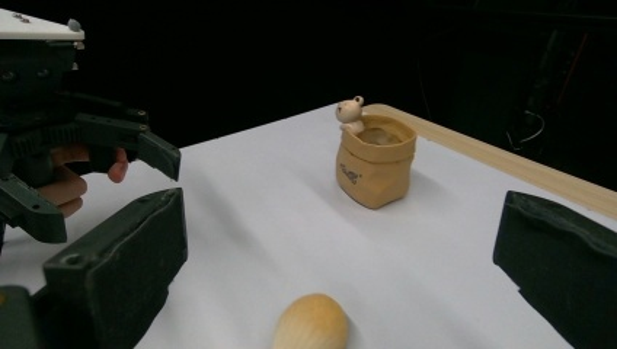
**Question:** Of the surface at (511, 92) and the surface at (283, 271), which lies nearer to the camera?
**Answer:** The surface at (283, 271).

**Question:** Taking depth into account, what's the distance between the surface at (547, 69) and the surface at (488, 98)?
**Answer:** About 0.343 meters.

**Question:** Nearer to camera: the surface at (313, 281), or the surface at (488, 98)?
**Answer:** The surface at (313, 281).

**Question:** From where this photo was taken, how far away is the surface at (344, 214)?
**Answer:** About 0.332 meters.

